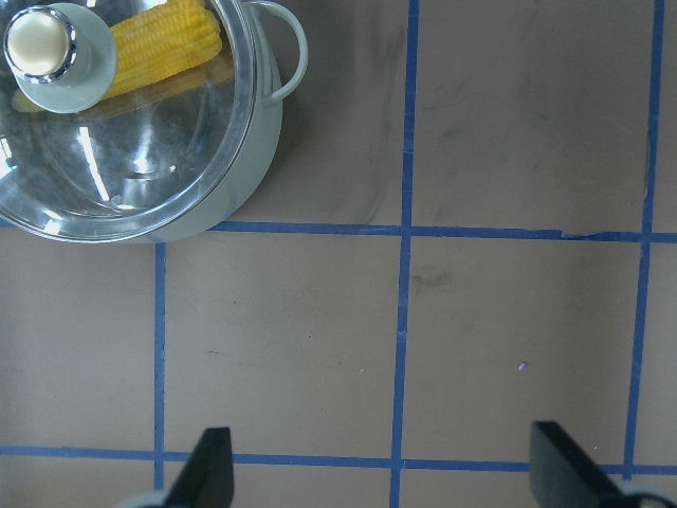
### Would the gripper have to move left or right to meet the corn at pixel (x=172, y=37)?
left

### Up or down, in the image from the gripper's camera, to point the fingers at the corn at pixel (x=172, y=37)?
up

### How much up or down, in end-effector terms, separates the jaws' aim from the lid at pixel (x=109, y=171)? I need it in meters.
0.104 up

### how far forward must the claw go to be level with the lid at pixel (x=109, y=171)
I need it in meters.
0.272

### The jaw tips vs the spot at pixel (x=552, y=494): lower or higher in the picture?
Higher

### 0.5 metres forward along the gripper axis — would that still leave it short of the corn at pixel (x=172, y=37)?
No

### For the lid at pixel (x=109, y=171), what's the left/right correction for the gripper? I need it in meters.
0.212 left

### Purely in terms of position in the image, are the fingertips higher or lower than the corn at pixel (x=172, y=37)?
Lower

